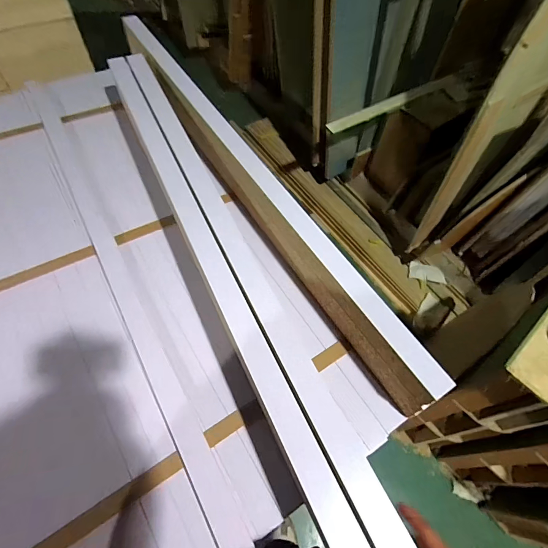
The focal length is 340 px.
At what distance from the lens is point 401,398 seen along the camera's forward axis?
0.550 metres

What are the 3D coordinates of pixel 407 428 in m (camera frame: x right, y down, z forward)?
(0.544, 0.629, 1.394)

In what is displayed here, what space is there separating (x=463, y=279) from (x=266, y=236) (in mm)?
1333

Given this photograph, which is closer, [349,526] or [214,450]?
[349,526]

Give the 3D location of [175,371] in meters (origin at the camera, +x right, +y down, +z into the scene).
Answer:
(-0.167, 0.164, 0.575)

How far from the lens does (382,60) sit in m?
1.601

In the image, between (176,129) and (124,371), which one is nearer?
(124,371)

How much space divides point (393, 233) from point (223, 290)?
1531 millimetres

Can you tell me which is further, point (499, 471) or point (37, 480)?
point (499, 471)

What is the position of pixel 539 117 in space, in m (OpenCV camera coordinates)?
(1.099, -0.649, 1.416)

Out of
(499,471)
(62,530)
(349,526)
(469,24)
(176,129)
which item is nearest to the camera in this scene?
(349,526)

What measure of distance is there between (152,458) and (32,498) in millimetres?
170

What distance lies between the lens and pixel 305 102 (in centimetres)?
205.6

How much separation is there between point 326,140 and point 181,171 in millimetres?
1370

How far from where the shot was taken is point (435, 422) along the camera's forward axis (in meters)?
1.188

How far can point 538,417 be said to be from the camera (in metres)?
0.841

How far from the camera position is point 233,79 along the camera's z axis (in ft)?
8.174

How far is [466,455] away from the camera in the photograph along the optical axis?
1.309 m

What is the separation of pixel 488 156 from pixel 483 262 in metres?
0.470

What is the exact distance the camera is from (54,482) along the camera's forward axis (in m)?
0.497

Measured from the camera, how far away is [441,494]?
1.376m

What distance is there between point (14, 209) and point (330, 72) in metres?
1.405

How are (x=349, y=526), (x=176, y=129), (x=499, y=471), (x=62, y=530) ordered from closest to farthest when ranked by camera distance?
(x=349, y=526), (x=62, y=530), (x=176, y=129), (x=499, y=471)
